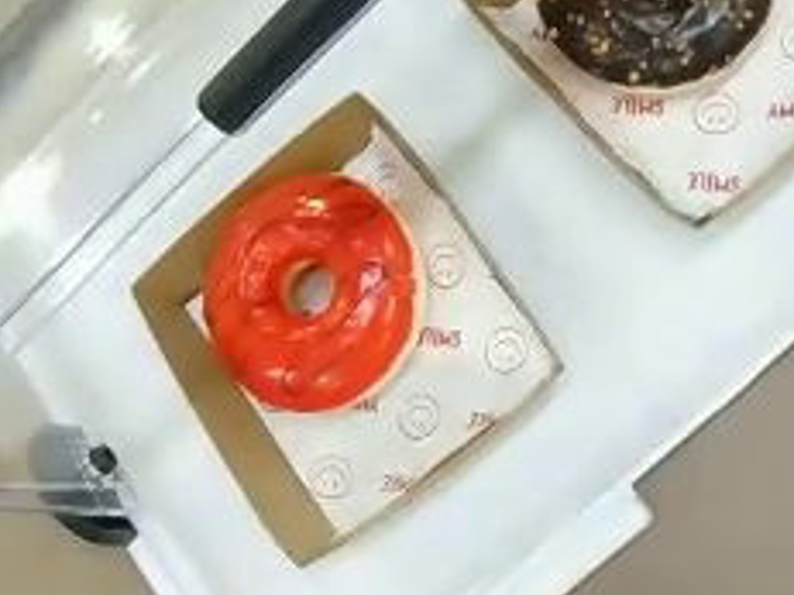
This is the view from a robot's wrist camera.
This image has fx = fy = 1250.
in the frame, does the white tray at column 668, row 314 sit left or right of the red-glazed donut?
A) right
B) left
A
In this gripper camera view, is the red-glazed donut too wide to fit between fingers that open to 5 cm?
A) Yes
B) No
A
